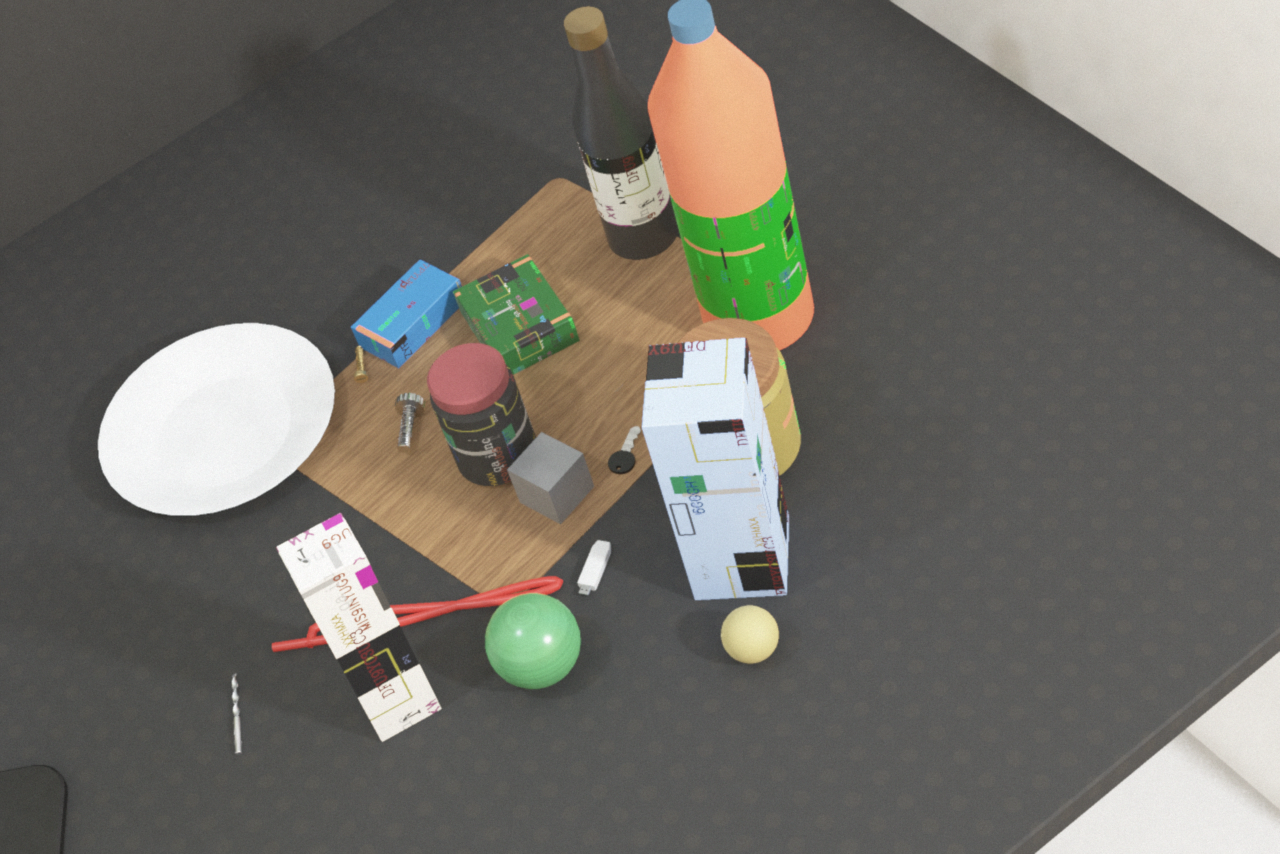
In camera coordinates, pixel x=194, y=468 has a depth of 1.74 metres.
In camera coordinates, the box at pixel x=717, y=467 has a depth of 1.45 metres.
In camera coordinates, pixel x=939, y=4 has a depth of 1.87 metres.
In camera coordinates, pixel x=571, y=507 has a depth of 1.64 metres.
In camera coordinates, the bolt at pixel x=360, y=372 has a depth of 1.76 metres.
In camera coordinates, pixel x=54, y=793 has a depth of 1.56 metres.
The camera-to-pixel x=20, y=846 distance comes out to 1.54 metres.
